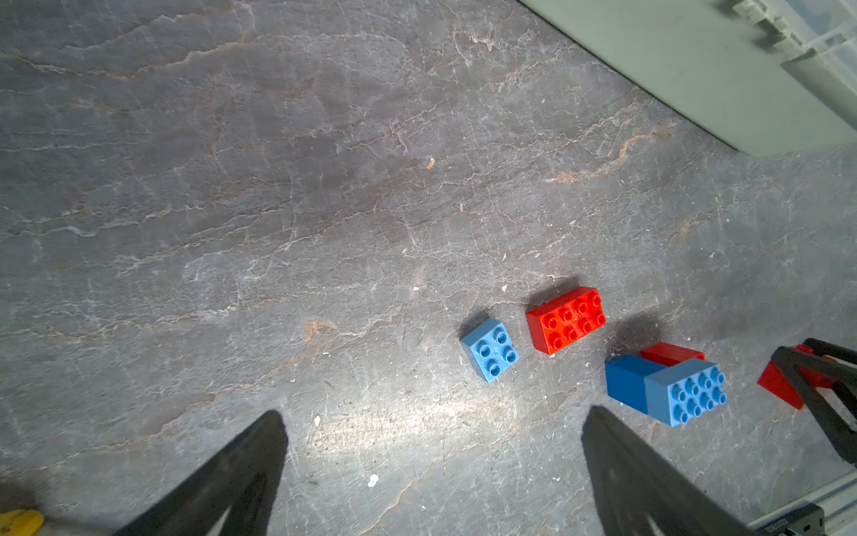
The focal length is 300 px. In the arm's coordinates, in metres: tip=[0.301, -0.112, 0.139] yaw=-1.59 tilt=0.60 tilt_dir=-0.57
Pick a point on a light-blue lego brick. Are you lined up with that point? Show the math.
Light-blue lego brick: at (489, 347)
Spot straight below the gripper: (373, 343)
Offset right in the image: about 0.080 m
Offset up in the image: about -0.004 m
Image right, in the arm's axes = (cos(yaw), sin(yaw)) = (cos(-1.59), sin(-1.59)) = (-0.019, -1.000)
Image up, in the arm's axes = (-sin(yaw), cos(yaw)) = (1.000, -0.019)
Move = offset right * image right + offset up * image up = 0.080 * (-0.019, -1.000) + (-0.004) * (1.000, -0.019) = (-0.006, -0.080) m
Target = tip + move = (0.301, -0.112) + (-0.006, -0.080) = (0.295, -0.192) m
Length of the move = sqrt((-0.006)^2 + (-0.080)^2) = 0.080 m
Lined up (within 0.02 m)? 0.080 >= 0.02, so no
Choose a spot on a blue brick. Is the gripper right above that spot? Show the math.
Blue brick: at (629, 369)
Spot straight below the gripper: (373, 343)
Offset right in the image: about 0.222 m
Offset up in the image: about -0.036 m
Image right, in the arm's axes = (cos(yaw), sin(yaw)) = (cos(-1.59), sin(-1.59)) = (-0.019, -1.000)
Image up, in the arm's axes = (-sin(yaw), cos(yaw)) = (1.000, -0.019)
Move = offset right * image right + offset up * image up = 0.222 * (-0.019, -1.000) + (-0.036) * (1.000, -0.019) = (-0.040, -0.221) m
Target = tip + move = (0.301, -0.112) + (-0.040, -0.221) = (0.261, -0.333) m
Length of the move = sqrt((-0.040)^2 + (-0.221)^2) = 0.225 m
Lined up (within 0.02 m)? 0.225 >= 0.02, so no
